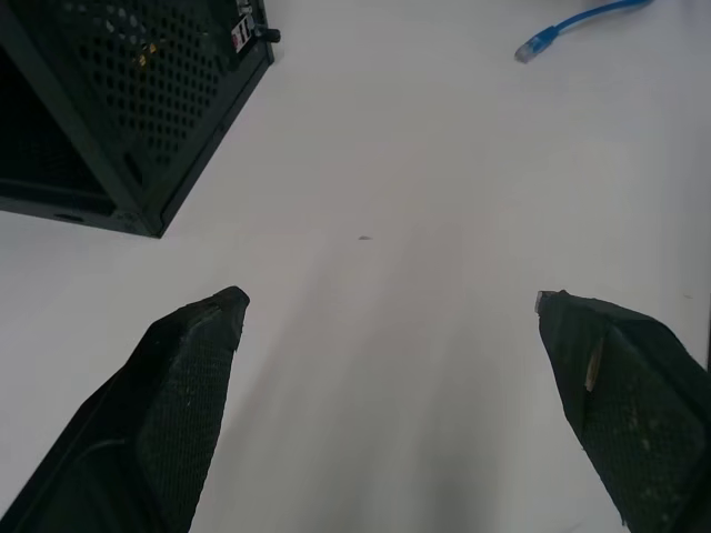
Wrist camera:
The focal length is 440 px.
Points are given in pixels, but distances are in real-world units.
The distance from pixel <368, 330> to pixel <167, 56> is 16.6 cm.
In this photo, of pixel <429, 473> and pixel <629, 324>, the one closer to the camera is pixel <629, 324>.
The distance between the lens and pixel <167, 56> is 21.4 cm.
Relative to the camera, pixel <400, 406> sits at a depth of 17.4 cm.
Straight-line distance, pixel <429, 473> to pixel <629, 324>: 10.9 cm.
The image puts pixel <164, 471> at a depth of 6.3 cm.
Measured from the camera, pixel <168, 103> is 22.2 cm away.
